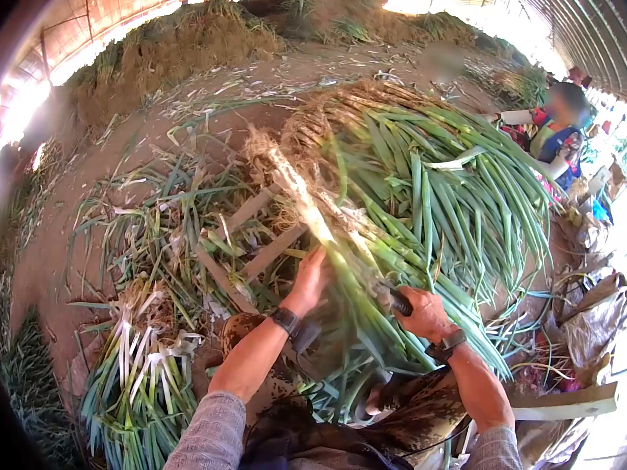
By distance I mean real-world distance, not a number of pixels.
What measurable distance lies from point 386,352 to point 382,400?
253 mm

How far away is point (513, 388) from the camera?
2.133 feet

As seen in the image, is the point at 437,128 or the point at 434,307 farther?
the point at 437,128

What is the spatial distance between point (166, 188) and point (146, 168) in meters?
0.355

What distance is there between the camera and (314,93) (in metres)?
1.753

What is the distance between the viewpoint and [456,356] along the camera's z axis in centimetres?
34.2

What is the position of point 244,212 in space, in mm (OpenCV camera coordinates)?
(-228, -74, 774)

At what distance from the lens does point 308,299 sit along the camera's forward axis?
1.528 ft

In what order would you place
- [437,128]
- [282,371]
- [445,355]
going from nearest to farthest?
[445,355] < [282,371] < [437,128]

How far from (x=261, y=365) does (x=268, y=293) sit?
0.581m

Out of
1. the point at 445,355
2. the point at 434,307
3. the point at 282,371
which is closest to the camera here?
the point at 445,355

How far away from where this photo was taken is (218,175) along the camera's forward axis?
1.272 meters

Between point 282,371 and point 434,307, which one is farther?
point 282,371

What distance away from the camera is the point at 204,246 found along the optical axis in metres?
0.713

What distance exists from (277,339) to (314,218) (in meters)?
0.253

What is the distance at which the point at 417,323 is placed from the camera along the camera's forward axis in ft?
1.360

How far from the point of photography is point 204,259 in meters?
0.704

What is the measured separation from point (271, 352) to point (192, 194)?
1.004 m

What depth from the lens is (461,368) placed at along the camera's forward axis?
32.4 centimetres

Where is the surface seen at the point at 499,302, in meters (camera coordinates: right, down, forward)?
(0.943, 0.346, 0.924)

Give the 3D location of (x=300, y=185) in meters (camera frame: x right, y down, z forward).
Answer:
(-0.028, -0.104, 0.498)

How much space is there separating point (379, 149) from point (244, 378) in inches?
26.68
